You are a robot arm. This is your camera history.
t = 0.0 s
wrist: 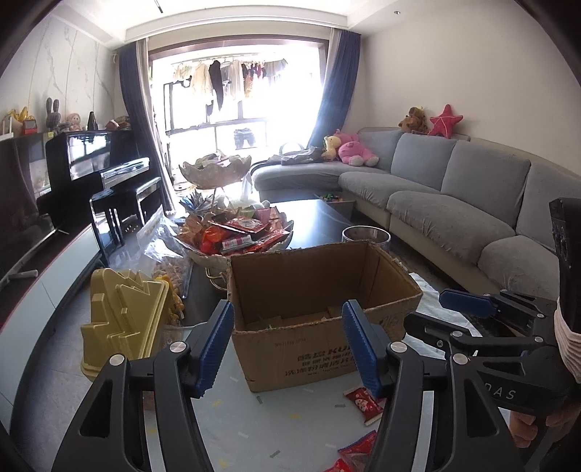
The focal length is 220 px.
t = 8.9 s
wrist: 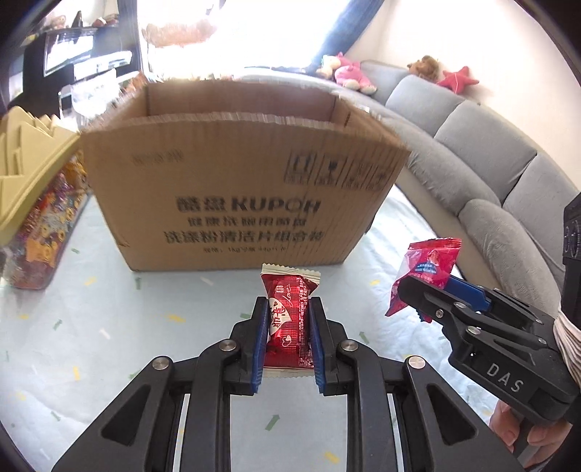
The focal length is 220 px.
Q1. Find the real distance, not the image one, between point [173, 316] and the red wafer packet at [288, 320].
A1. Roughly 12.1 centimeters.

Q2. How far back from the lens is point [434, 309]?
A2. Roughly 10.6 centimeters.

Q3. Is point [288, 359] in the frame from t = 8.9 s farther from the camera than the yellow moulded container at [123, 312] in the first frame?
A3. No.

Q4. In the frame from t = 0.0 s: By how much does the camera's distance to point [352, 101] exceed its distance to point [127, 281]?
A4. Roughly 212.3 centimeters.

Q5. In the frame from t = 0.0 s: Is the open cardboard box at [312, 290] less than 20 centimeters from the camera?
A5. No.

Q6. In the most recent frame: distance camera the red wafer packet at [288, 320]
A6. Roughly 10.6 centimeters.

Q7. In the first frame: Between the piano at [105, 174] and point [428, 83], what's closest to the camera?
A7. The piano at [105, 174].

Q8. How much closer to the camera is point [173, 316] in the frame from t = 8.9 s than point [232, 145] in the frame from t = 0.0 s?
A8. 360.9 centimeters.

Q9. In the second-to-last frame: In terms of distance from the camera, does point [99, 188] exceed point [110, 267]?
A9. No.

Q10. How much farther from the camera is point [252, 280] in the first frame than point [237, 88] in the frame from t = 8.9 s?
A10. 15.1 centimeters.

